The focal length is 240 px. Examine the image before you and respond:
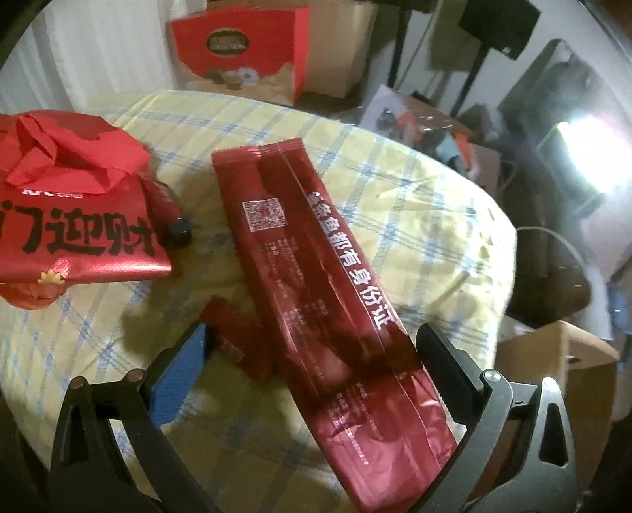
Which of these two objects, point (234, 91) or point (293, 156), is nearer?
point (293, 156)

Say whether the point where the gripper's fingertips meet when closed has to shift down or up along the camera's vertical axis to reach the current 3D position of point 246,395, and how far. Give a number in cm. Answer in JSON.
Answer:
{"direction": "down", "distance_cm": 3.1}

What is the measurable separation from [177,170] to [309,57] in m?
0.473

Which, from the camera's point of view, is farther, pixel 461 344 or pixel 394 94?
pixel 394 94

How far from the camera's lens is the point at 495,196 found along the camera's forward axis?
411 millimetres

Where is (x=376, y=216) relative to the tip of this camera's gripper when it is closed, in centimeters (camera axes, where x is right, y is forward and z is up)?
(3.8, 1.3, 5.7)

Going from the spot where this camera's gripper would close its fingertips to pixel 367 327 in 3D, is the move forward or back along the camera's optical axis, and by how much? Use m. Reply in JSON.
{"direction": "back", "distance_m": 0.030}

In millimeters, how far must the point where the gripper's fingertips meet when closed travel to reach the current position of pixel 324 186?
76

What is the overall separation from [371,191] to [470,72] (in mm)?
719

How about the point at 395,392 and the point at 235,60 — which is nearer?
the point at 395,392

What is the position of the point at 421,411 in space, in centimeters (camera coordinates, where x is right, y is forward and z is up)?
(4.6, 8.1, -6.8)

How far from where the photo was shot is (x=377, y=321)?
10.2cm

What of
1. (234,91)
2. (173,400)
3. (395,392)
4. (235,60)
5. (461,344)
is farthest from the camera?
(234,91)

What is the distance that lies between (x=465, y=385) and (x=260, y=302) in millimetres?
90

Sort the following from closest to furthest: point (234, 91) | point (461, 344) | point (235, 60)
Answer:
point (461, 344) < point (235, 60) < point (234, 91)

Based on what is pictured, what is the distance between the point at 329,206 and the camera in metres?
0.130

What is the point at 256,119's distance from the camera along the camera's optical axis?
6.97 inches

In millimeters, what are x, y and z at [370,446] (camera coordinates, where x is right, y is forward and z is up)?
(23, 73, -77)

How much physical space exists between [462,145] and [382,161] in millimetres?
427

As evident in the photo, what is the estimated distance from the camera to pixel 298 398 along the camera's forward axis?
86mm

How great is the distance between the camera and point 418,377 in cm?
9.0

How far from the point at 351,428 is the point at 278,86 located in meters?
0.568

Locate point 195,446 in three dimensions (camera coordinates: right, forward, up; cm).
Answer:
(-5.8, 8.0, -9.4)

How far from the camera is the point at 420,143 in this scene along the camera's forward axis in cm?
42.3

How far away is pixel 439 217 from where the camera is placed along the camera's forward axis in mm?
147

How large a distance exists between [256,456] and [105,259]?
0.113 m

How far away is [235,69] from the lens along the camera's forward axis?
16.03 inches
